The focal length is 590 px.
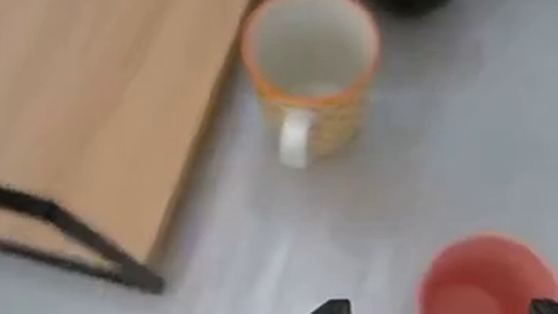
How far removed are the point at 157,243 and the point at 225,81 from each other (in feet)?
0.51

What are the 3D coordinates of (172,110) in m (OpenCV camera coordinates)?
(-0.071, -0.031, 0.437)

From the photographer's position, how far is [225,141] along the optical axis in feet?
1.57

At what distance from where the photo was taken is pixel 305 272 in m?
0.43

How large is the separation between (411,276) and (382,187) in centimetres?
7.4

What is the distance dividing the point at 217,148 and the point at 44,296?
16.1cm

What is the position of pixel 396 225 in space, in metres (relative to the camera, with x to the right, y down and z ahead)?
(0.089, 0.052, 0.440)

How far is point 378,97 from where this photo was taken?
0.48 metres

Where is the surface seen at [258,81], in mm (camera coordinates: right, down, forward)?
(-11, -45, 377)

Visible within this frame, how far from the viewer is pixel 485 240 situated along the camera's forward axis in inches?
13.09

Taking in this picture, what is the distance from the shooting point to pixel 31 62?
1.510 feet

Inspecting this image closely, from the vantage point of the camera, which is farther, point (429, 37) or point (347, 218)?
point (429, 37)

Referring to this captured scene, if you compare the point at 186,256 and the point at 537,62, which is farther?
the point at 537,62

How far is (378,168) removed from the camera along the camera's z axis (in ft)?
1.51

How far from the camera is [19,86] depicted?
0.45 meters

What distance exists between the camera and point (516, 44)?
49.7cm

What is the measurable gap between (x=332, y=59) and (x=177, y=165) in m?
0.13

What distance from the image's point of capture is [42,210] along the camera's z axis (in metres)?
0.27

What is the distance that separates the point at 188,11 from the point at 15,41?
0.12 metres

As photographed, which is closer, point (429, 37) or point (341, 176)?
point (341, 176)

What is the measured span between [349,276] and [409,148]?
114 mm
